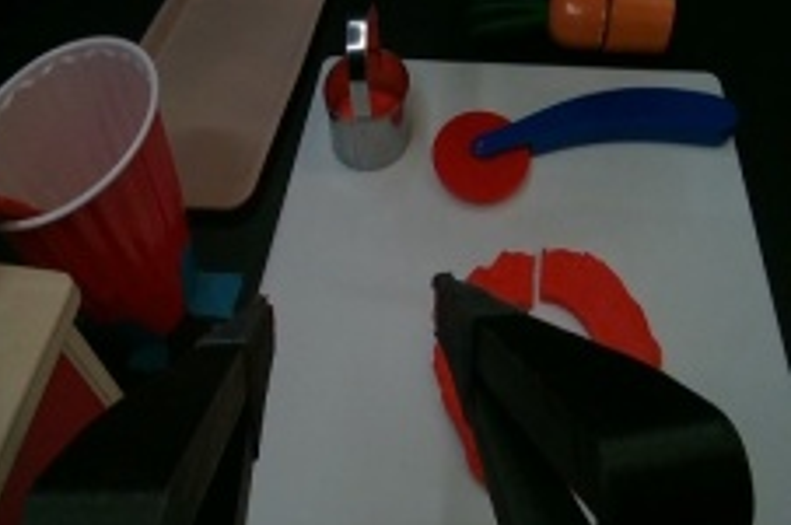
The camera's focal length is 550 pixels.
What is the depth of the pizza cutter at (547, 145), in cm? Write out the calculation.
True span ≈ 17.9 cm
Endpoints: (434, 164), (735, 116)
Span in pixels = sqrt((735 - 434)^2 + (164 - 116)^2) = 305 px
Depth = focal length * true span / span in pixels = 550 * 17.9 / 305 = 32.3 cm
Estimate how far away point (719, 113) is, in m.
0.327
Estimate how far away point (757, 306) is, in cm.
27.7
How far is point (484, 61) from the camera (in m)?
0.397
